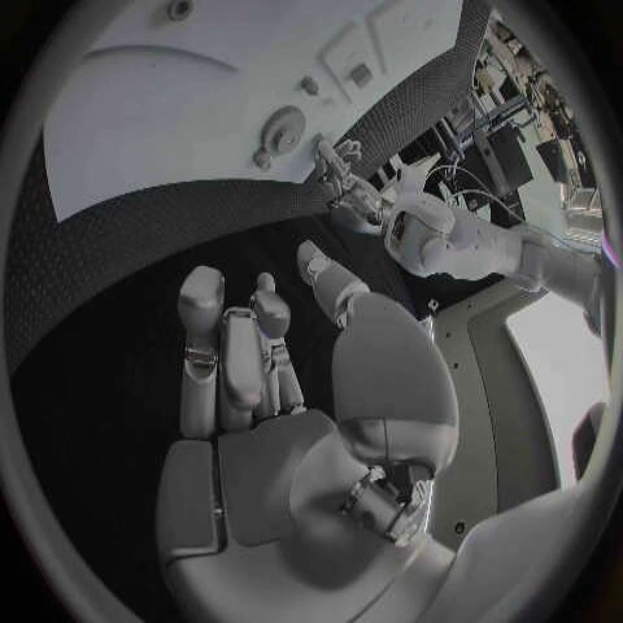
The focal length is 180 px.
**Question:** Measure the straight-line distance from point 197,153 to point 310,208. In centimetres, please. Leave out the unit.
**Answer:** 45.1

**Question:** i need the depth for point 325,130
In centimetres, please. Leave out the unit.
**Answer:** 22.3

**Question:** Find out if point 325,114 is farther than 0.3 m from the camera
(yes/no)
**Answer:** No

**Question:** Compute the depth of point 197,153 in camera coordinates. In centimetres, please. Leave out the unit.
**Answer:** 12.8

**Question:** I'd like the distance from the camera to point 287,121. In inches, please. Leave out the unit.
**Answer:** 6.0

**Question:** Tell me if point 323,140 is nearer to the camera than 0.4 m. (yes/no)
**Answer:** Yes

